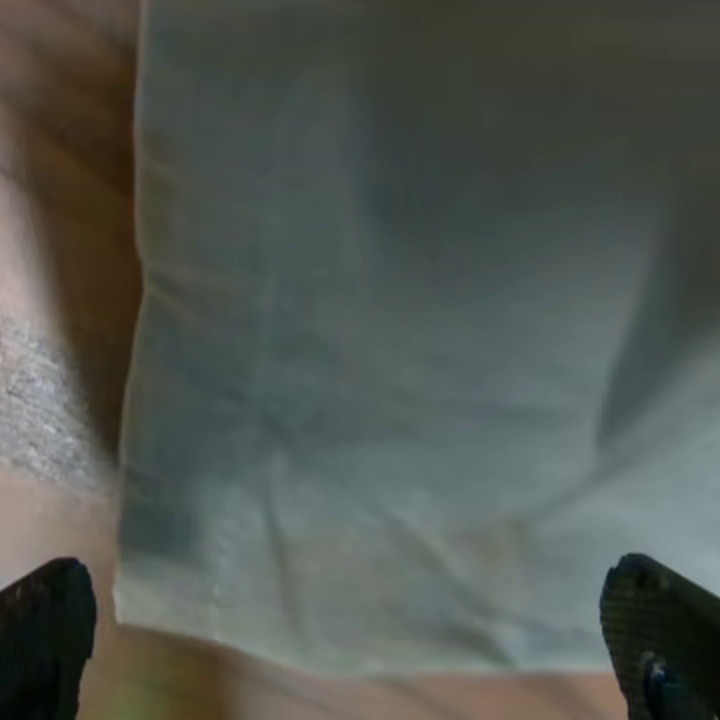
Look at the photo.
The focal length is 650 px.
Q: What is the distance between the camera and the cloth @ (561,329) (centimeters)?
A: approximately 10.3 cm
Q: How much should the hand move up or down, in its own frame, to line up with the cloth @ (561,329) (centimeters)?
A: up: 3.2 cm
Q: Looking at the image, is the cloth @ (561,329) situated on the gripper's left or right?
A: right
